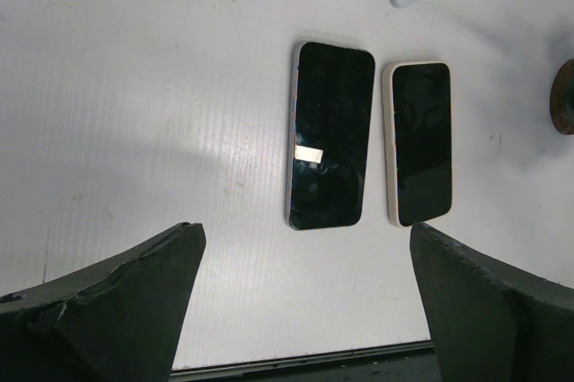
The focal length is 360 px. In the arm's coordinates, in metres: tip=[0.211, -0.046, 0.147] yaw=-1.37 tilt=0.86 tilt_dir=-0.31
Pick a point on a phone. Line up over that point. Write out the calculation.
Phone: pixel (333, 69)
Going straight down, the gripper lands at: (219, 187)
Error right in the image ≈ 0.088 m
Error up in the image ≈ 0.086 m
Image right, in the arm's axes = (cos(yaw), sin(yaw)) = (cos(-1.37), sin(-1.37)) = (0.199, -0.980)
Image up, in the arm's axes = (-sin(yaw), cos(yaw)) = (0.980, 0.199)
Move = error right · image right + error up · image up = 0.088 · (0.199, -0.980) + 0.086 · (0.980, 0.199) = (0.102, -0.069) m
Target = tip + move = (0.211, -0.046) + (0.102, -0.069) = (0.313, -0.115) m
Distance to move = √(0.102² + (-0.069)²) = 0.123 m
Lined up before the move (within 0.02 m)? 0.123 ≥ 0.02, so no
